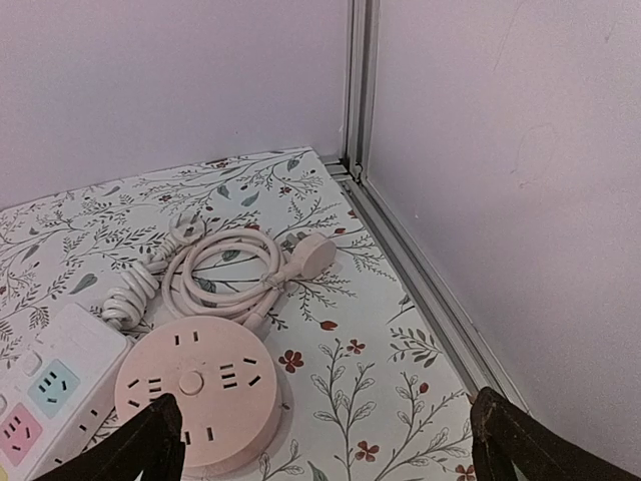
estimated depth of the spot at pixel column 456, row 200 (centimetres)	29.8
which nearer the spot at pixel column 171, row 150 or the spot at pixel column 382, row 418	spot at pixel column 382, row 418
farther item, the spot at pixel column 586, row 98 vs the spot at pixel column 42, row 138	spot at pixel column 42, row 138
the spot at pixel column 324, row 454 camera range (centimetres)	17.1
